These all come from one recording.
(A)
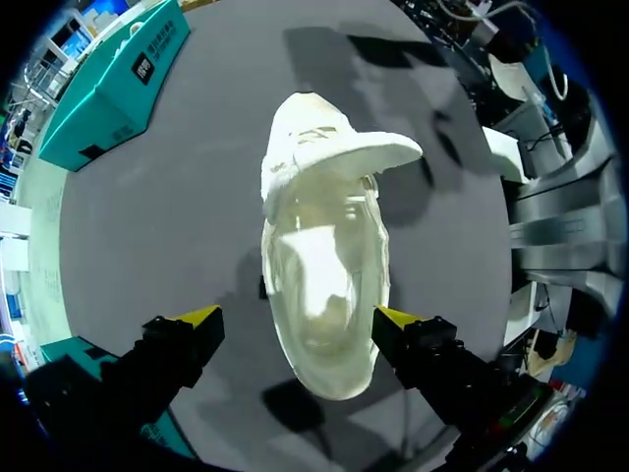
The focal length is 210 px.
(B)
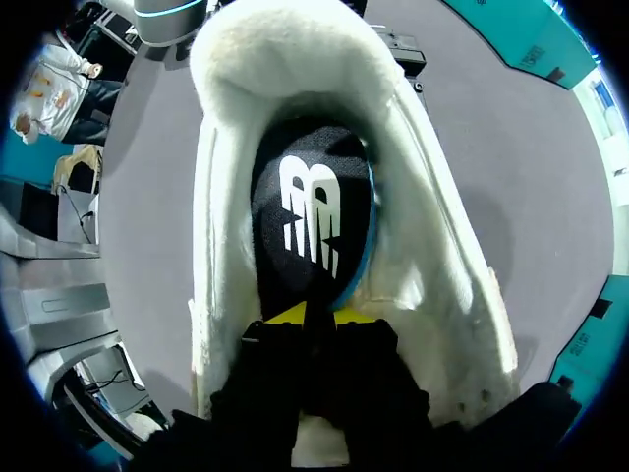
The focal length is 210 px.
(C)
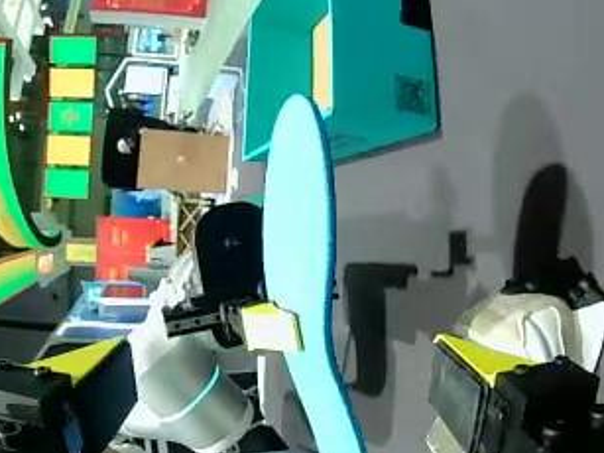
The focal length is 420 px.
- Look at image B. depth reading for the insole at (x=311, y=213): 100 millimetres
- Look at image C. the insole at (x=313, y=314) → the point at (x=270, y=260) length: 62 millimetres
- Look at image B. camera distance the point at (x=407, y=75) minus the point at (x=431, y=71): -44 millimetres
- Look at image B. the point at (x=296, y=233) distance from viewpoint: 101 millimetres
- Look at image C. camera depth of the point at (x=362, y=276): 615 millimetres
